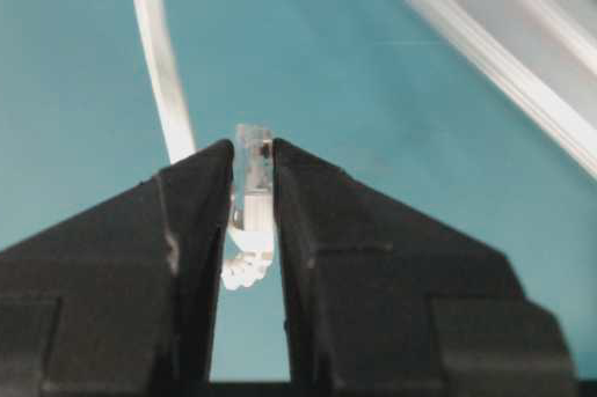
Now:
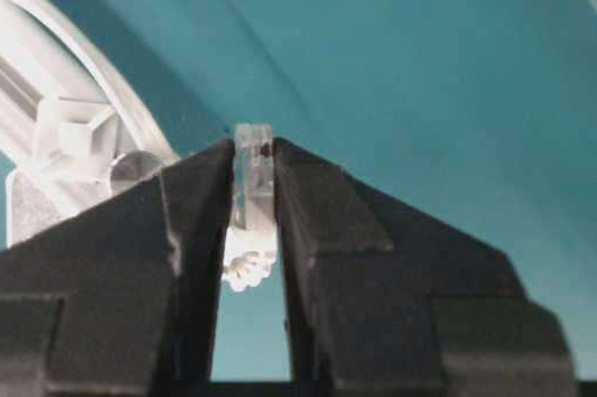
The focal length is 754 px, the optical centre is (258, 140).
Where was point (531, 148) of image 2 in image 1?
out of view
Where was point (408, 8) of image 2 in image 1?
out of view
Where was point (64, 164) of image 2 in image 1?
out of view
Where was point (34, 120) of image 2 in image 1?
out of view
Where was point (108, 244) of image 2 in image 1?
on the gripper
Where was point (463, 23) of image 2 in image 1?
out of view
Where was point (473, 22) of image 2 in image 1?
out of view
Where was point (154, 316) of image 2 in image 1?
on the gripper
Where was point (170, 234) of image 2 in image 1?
on the gripper
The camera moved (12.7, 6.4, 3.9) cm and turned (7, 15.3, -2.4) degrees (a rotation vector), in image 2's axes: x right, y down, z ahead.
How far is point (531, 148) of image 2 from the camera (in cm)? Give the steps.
Same point in image 1: out of view, so can't triangulate
Depth: about 23.1 cm
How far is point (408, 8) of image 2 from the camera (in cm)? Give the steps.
Same point in image 1: out of view, so can't triangulate
Depth: about 22.4 cm
